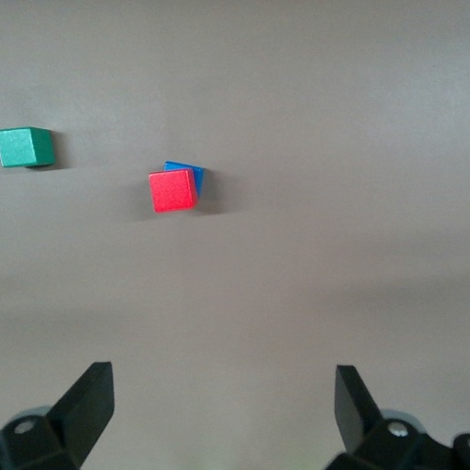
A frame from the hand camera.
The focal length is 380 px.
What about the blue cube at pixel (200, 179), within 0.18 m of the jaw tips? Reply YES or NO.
NO
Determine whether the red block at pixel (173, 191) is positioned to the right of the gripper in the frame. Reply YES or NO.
NO
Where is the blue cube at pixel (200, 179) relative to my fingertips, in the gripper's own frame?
0.060 m left, 0.096 m up, 0.385 m forward
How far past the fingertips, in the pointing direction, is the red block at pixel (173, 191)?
0.324 m
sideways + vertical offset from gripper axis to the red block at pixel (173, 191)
0.086 m left, 0.080 m up
